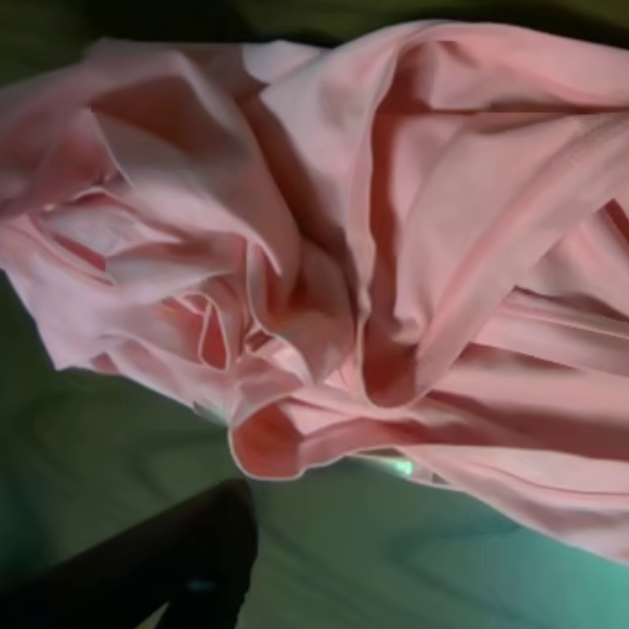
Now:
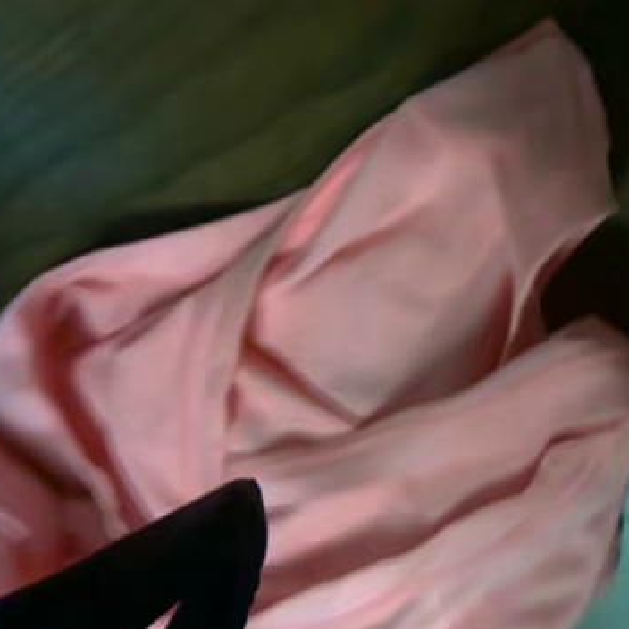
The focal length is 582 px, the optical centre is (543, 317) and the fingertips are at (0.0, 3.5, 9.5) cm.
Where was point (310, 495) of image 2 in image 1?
[597, 367]
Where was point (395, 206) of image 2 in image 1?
out of view
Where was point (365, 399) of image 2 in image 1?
out of view
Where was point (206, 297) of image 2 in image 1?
[607, 127]
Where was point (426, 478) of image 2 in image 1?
out of view
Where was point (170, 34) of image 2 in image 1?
out of view
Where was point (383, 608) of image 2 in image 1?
[612, 503]
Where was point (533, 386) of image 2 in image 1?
out of view
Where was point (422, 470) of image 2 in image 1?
out of view
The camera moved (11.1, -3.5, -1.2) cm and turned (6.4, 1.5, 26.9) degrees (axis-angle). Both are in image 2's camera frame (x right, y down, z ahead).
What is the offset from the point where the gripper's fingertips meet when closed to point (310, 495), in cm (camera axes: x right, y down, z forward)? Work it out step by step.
Same point in image 1: (597, 367)
Lens distortion: small
Corrected for the turn = (597, 367) rotated by (-6.4, -1.5, -26.9) degrees = (615, 404)
Shift in x = 615 - 310 = 305 px
Pixels from centre = 615 - 543 = 72 px
Depth = (focal length * move right - pixels from centre * move ahead) / shift = (582 * 11.1 - 72 * (-1.2)) / 305 = (6460.2 - (-86.4)) / 305 = 6546.6 / 305 = 21.5 cm
Right of the camera: about -8.7 cm
Down from the camera: about 6.7 cm
From the fingertips = (right, down, depth) - fingertips = (-8.7, 6.7, 21.5) - (0.0, 3.5, 9.5) = (-8.7, 3.2, 12.0) cm
Would closing now pinch that exact spot? no
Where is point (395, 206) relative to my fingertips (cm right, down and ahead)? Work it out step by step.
Same point in image 1: out of view, so can't triangulate
Depth: about 18.5 cm
Right of the camera = (x - centre x) * depth / focal length = (395 - 543) * 18.5 / 582 = -4.7 cm
Down from the camera = (y - centre y) * depth / focal length = (206 - 317) * 18.5 / 582 = -3.5 cm
From the fingertips = (right, down, depth) - fingertips = (-4.7, -3.5, 18.5) - (0.0, 3.5, 9.5) = (-4.7, -7.0, 9.0) cm
Would closing now pinch that exact spot? no
